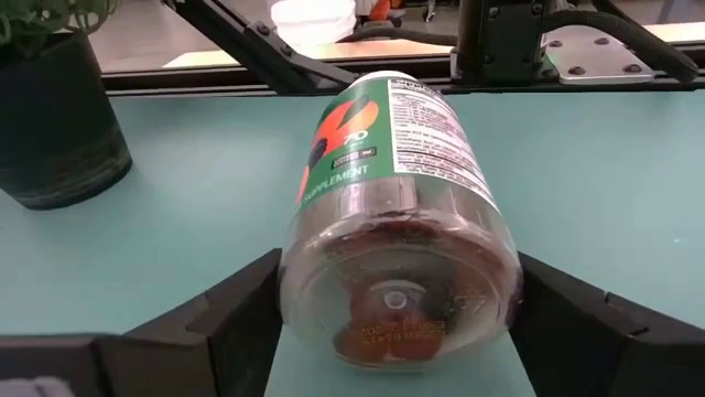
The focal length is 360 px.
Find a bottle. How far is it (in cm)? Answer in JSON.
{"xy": [400, 271], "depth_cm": 7.6}
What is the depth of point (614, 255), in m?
0.128
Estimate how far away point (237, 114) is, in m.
0.246
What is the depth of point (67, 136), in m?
0.180
